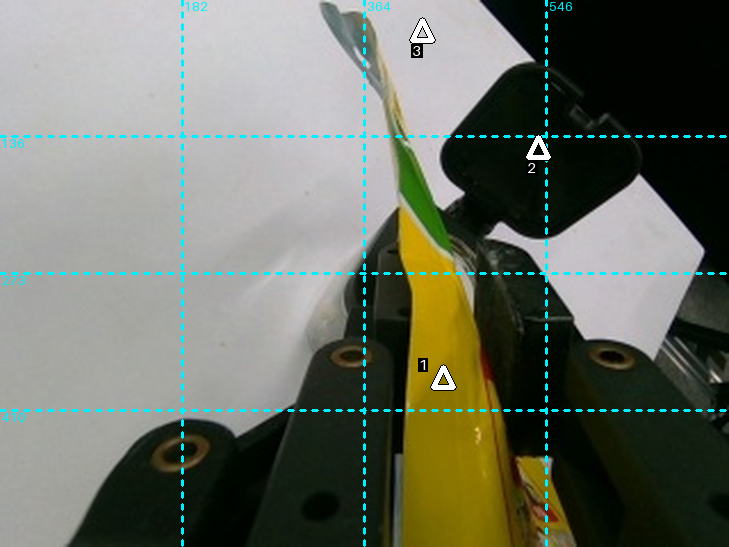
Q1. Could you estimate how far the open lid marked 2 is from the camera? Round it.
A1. 21 cm

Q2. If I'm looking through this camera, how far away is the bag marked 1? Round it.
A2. 8 cm

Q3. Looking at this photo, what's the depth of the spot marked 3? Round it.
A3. 41 cm

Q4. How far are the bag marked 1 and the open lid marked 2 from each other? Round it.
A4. 16 cm

